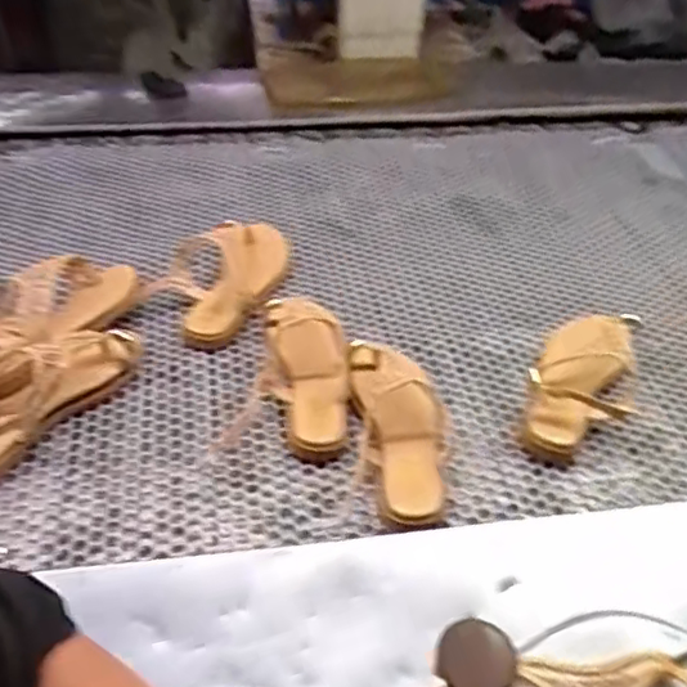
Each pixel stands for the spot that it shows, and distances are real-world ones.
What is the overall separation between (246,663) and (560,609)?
0.24m

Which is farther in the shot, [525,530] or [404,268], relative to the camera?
[404,268]

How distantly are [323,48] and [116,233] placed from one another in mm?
728

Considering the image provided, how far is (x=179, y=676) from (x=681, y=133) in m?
1.29

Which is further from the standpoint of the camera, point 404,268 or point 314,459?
point 404,268

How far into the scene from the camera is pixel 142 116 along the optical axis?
4.016 feet

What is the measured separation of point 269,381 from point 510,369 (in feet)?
0.87

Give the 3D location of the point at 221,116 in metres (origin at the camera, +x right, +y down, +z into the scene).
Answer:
(-0.212, -0.396, 1.259)

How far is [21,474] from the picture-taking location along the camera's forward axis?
651mm

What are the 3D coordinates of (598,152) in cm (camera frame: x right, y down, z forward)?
(45.3, -33.9, 128.0)

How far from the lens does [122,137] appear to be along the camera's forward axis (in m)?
1.24

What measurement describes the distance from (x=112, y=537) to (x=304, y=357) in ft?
0.84

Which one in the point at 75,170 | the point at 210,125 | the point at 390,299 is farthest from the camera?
the point at 210,125

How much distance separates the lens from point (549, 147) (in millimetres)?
1286

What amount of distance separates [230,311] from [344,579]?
1.194 ft

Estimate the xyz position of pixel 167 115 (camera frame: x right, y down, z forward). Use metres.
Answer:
(-0.300, -0.391, 1.234)

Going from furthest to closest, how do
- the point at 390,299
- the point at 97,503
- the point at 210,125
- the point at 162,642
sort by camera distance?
the point at 210,125, the point at 390,299, the point at 97,503, the point at 162,642

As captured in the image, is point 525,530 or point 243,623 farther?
point 525,530

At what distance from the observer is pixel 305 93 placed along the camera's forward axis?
4.223 ft

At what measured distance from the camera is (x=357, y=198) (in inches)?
42.91

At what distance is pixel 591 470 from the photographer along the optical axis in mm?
681

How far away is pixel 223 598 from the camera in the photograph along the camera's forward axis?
1.715 feet

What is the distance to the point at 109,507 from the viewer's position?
2.051 feet
